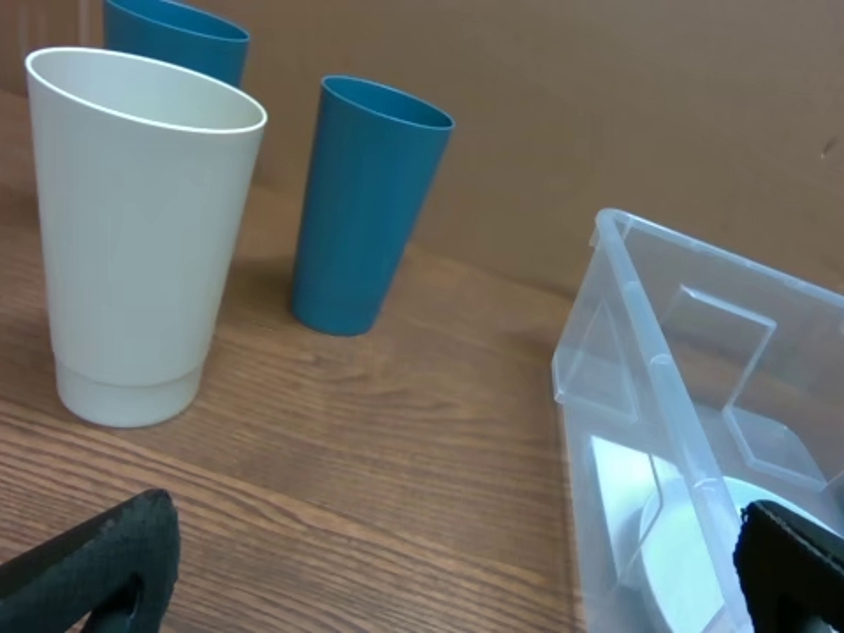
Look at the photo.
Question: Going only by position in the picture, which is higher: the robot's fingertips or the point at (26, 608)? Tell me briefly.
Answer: The robot's fingertips are higher in the picture.

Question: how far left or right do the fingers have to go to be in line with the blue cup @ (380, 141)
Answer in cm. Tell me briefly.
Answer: Taken left-right from the claw, the blue cup @ (380, 141) is located 4.9 cm left.

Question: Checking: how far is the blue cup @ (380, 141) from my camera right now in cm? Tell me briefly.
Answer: The camera is separated from the blue cup @ (380, 141) by 34.0 cm.

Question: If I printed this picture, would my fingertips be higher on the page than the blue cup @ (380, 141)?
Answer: No.

